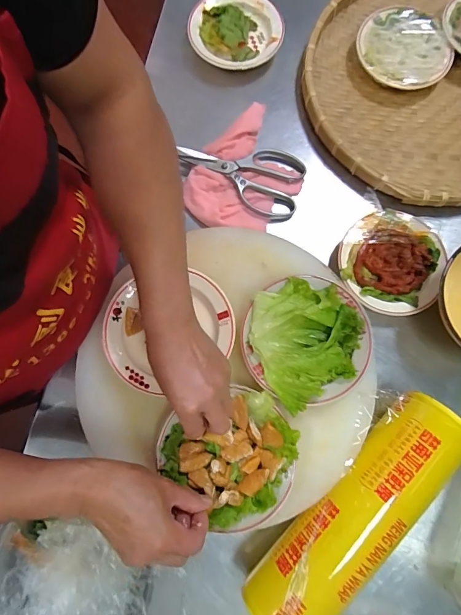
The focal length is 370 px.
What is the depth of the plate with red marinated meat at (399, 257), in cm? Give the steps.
Edges: (338, 263), (446, 263)
True size ≈ 16.1 cm
Size in the image = 446 - 338 = 108 px
Distance = focal length × true size / size in the image = 370 × 16.1 / 108 = 55.2 cm
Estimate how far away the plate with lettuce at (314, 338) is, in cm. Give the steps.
Edges: (294, 276), (294, 415)
True size ≈ 16.9 cm
Size in the image = 415 - 276 = 139 px
Distance = focal length × true size / size in the image = 370 × 16.9 / 139 = 45.0 cm
